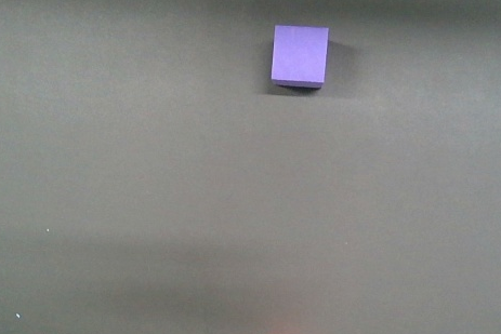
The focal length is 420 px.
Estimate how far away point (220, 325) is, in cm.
60.9
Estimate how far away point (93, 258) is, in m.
0.61
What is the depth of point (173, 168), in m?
0.57
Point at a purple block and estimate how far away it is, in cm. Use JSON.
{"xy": [300, 51], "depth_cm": 46.9}
